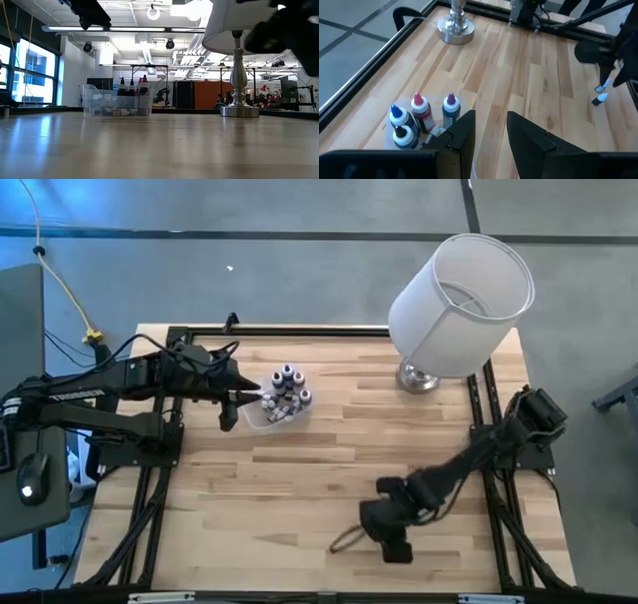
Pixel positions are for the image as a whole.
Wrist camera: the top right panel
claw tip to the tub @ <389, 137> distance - 315 mm
